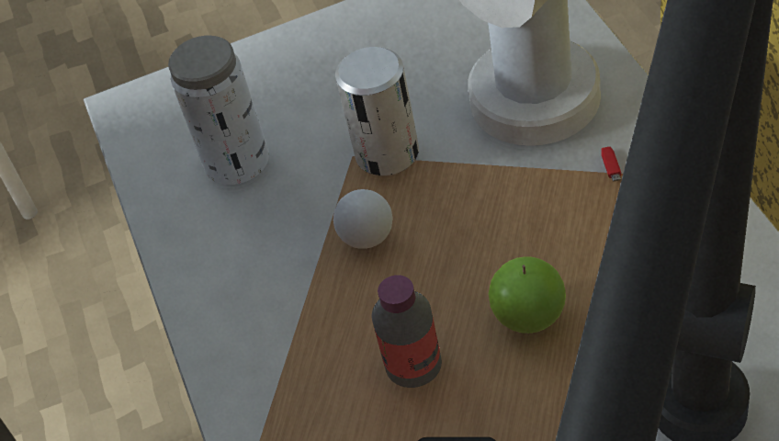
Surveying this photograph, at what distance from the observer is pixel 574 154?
4.239 feet

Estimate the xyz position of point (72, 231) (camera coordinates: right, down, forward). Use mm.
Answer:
(-554, 18, 2267)

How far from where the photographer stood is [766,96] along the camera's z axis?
1.529 meters

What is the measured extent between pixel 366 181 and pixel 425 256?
0.120m

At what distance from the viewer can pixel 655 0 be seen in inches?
95.61

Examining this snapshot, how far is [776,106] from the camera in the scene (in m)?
1.514

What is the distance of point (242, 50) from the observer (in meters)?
1.472

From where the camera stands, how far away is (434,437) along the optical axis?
1.096m

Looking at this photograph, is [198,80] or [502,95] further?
[502,95]

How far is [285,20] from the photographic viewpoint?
2551 mm

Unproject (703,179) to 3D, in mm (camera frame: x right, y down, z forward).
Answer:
(157, -20, 650)

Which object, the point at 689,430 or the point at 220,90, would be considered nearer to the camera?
the point at 689,430

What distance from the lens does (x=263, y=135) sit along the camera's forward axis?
132.8 cm

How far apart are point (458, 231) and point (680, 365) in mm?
303

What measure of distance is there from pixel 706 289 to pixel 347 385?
0.357 meters

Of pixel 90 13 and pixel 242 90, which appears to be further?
pixel 90 13

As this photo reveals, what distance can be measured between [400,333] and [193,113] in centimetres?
32.9
